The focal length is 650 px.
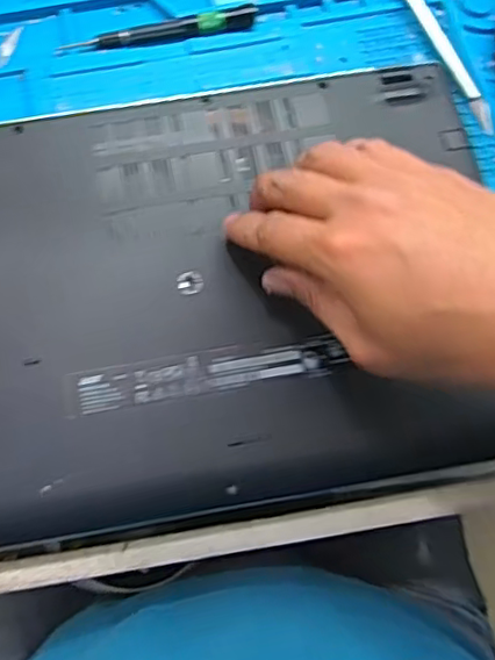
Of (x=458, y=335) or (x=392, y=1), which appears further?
(x=392, y=1)

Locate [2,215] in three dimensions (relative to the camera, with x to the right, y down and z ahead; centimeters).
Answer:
(-14.2, -6.5, 35.6)

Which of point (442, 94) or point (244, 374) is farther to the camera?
point (442, 94)

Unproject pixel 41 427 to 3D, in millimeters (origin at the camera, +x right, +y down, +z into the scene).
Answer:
(-110, 50, 346)

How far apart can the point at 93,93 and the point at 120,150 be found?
0.053m

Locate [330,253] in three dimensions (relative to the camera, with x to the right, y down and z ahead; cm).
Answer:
(3.3, -3.3, 28.1)

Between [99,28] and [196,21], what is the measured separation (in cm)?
6.7

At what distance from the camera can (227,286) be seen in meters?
0.375

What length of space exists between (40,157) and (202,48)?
13.3 centimetres

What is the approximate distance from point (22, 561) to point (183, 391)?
0.137 m

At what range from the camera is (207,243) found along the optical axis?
376mm

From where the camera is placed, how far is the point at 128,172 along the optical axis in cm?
37.4

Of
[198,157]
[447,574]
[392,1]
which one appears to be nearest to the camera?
[198,157]

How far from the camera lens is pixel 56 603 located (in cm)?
52.6

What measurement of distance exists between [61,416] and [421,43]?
1.104ft

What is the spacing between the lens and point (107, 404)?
35.4 cm

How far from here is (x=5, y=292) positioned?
0.352 meters

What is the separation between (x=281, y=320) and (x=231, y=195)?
0.254ft

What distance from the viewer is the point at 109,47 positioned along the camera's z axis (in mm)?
398

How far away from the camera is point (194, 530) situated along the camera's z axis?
400 millimetres

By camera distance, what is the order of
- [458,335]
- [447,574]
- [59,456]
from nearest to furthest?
1. [458,335]
2. [59,456]
3. [447,574]

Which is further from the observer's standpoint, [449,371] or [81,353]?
[81,353]

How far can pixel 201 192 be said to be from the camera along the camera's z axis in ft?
1.247
